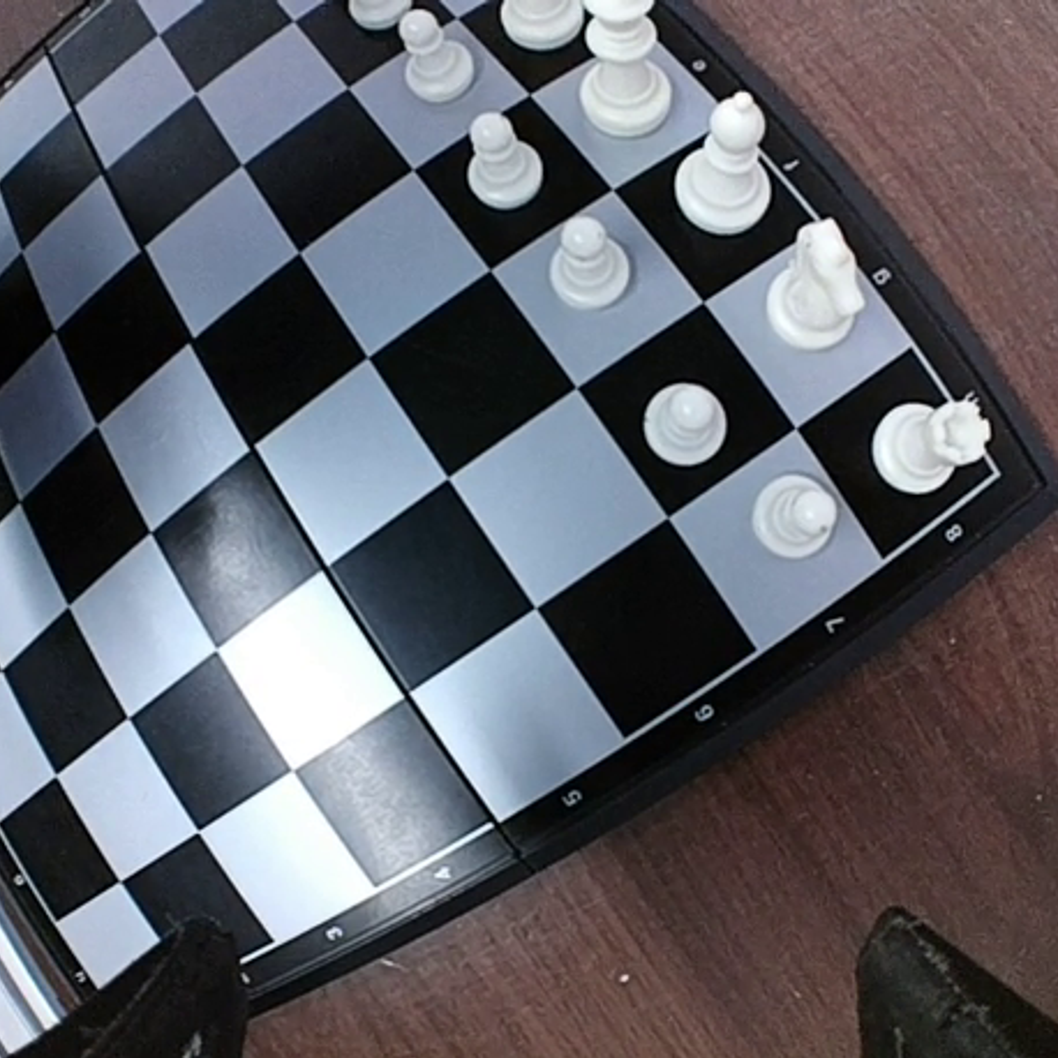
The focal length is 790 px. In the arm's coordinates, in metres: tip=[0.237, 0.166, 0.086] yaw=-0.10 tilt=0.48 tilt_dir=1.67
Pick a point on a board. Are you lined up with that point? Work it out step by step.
Board: pixel (324, 606)
Spot straight below the gripper: (578, 832)
Error right in the picture ≈ -0.052 m
Error up in the picture ≈ 0.047 m
Picture right, in the arm's axes = (cos(yaw), sin(yaw)) = (cos(-0.10), sin(-0.10)) = (0.995, -0.100)
Picture up, in the arm's axes = (-sin(yaw), cos(yaw)) = (0.100, 0.995)
Move = error right × picture right + error up × picture up = -0.052 × (0.995, -0.100) + 0.047 × (0.100, 0.995) = (-0.047, 0.052) m
Target = tip + move = (0.237, 0.166) + (-0.047, 0.052) = (0.190, 0.218) m
Length of the move = √((-0.047)² + 0.052²) = 0.070 m
Lined up (within 0.02 m)? 0.070 ≥ 0.02, so no
